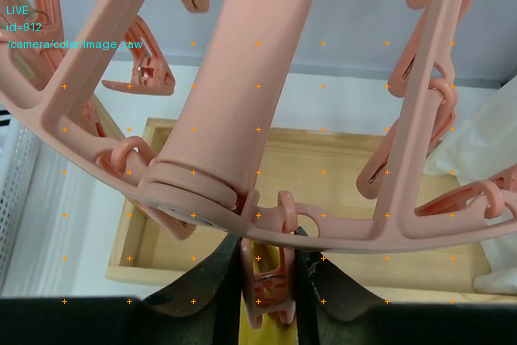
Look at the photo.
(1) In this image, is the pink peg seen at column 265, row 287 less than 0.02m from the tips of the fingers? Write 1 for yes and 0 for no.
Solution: 0
